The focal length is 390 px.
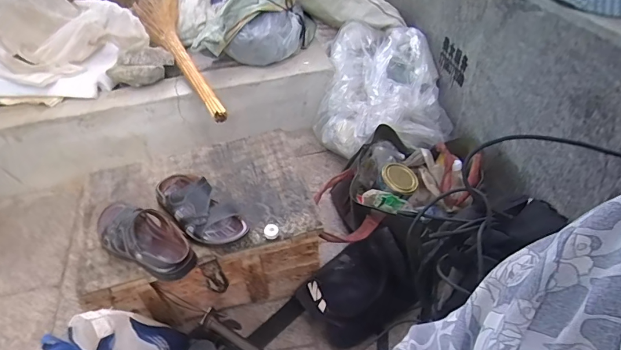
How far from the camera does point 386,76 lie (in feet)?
3.46

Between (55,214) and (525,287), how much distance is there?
126.7cm

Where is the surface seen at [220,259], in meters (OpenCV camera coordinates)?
(-0.179, 0.170, 0.784)

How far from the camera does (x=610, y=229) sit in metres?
0.20

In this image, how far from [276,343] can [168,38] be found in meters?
0.97

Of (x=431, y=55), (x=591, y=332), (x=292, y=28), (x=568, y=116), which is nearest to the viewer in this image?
(x=591, y=332)

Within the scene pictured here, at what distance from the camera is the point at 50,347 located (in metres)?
0.54

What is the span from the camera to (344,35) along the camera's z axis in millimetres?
1175

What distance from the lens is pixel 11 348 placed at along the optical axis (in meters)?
0.87

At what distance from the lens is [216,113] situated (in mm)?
1068

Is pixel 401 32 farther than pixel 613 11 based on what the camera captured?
Yes

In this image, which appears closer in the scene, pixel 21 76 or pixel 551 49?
pixel 551 49

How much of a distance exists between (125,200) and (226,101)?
44.8cm

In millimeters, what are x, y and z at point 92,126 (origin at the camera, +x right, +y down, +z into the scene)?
(-638, -142, 1149)

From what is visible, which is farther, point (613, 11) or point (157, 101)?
point (157, 101)

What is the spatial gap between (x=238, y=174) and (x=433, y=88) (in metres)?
0.57

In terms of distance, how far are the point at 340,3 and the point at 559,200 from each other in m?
0.80

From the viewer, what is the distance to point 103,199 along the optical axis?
2.914 ft

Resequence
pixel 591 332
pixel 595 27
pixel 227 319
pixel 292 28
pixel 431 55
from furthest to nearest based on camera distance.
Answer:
1. pixel 292 28
2. pixel 431 55
3. pixel 227 319
4. pixel 595 27
5. pixel 591 332

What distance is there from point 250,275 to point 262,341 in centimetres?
37.3

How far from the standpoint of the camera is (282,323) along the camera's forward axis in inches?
44.71

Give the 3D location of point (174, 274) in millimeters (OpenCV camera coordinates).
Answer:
(-252, 184, 723)

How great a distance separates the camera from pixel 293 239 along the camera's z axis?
813 millimetres
